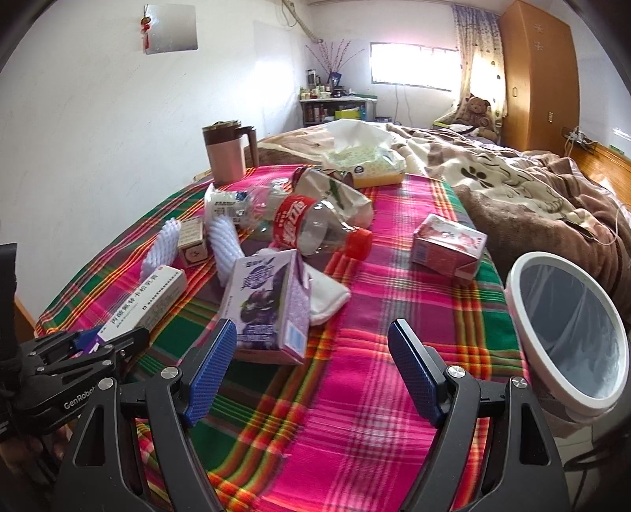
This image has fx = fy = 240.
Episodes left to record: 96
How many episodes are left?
96 episodes

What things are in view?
A plastic bottle, several boxes, a lidded jug, a plaid cloth, a bin, a bed, a teddy bear, a wardrobe and gripper jaws are in view.

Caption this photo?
A robot gripper reaches toward a cluttered table with a plaid cloth in a bedroom.

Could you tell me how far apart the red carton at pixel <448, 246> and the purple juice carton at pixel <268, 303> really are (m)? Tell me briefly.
Approximately 0.166 m.

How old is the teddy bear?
I can't tell the teddy bear's age from a photo.

